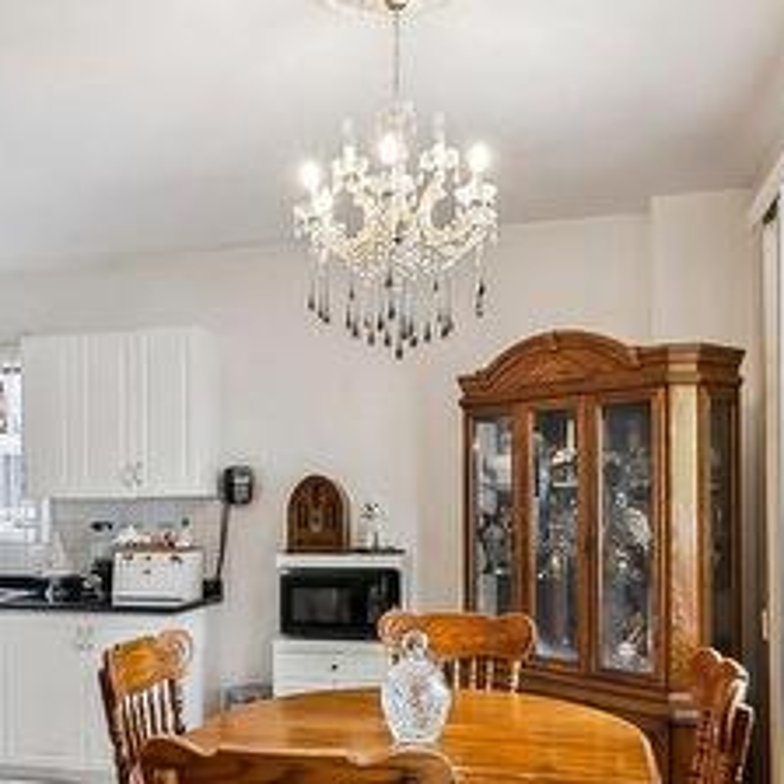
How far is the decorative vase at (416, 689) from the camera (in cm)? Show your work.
Endpoints: (416, 630), (416, 748)
Actual span ≈ 27.5 cm
Apparent span = 748 - 630 = 118 px
Focal length ≈ 990 px
Depth = focal length * actual span / apparent span = 990 * 27.5 / 118 = 230.7 cm
